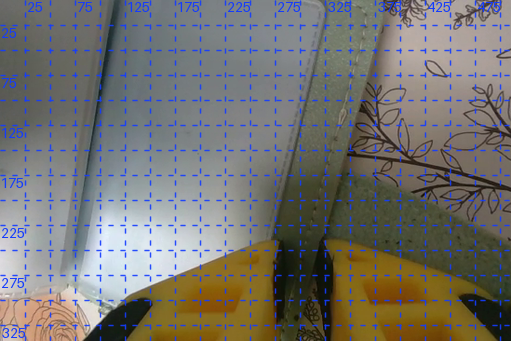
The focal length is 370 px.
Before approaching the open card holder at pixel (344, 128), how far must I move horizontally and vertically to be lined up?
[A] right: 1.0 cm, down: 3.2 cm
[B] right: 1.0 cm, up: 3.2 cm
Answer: [B]
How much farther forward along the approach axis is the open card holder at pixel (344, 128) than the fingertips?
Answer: 0.9 cm
